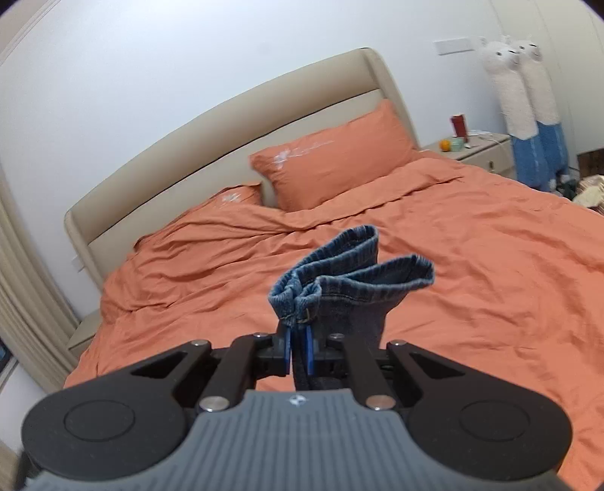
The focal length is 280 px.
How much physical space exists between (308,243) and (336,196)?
0.28 m

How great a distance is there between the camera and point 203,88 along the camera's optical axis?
3.651 feet

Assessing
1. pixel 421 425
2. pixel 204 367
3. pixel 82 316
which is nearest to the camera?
pixel 421 425

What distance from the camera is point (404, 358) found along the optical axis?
77 millimetres

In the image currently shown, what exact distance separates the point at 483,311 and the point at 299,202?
0.79 meters

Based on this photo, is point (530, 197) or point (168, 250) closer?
point (530, 197)

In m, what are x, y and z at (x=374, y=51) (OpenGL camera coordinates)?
(0.338, 0.980, -1.061)

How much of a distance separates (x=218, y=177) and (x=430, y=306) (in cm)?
104.8

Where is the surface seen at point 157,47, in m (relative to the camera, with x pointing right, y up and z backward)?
(-0.737, 1.044, -0.979)

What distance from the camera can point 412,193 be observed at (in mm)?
831

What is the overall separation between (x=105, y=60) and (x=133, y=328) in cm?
137.7

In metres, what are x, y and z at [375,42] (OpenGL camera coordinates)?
(0.367, 1.100, -1.112)

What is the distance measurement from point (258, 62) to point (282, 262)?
1008 mm

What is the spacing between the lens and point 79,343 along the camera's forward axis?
116.2cm

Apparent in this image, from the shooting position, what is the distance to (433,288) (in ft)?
1.56

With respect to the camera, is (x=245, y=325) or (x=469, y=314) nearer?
(x=469, y=314)

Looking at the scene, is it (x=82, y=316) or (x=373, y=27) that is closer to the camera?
(x=373, y=27)

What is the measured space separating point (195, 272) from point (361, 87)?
110.0 cm

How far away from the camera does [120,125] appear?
1102 mm

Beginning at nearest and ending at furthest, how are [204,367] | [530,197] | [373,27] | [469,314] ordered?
[204,367] < [469,314] < [530,197] < [373,27]

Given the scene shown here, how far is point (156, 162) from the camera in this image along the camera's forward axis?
3.769ft

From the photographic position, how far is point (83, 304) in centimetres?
144.2

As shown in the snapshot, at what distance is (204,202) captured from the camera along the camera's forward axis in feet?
3.75
